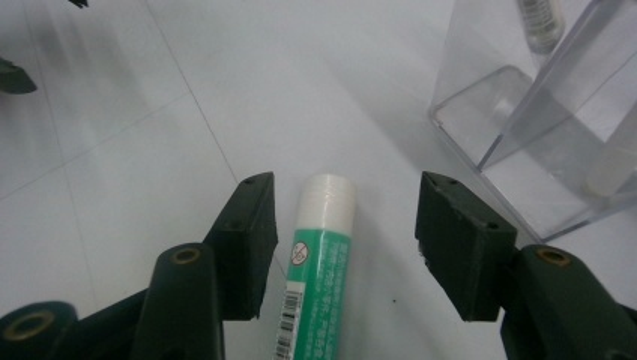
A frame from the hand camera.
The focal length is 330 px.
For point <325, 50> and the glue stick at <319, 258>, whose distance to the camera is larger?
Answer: Point <325, 50> is further away.
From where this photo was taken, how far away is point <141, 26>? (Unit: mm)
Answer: About 242 mm from the camera.
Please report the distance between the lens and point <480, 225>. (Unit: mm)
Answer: Somewhere near 71 mm.
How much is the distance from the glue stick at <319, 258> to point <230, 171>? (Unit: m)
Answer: 0.080 m or so.
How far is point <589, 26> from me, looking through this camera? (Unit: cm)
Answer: 7.4 cm from the camera.
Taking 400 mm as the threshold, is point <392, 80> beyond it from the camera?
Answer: No
